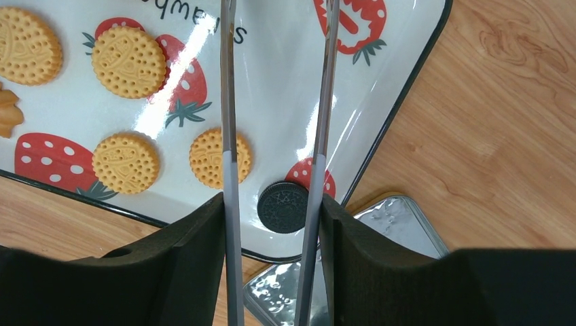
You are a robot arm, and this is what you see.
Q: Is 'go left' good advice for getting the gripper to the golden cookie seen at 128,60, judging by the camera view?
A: yes
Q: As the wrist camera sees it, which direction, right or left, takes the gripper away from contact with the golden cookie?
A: right
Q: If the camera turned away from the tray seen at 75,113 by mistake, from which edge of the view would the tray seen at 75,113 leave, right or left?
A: left
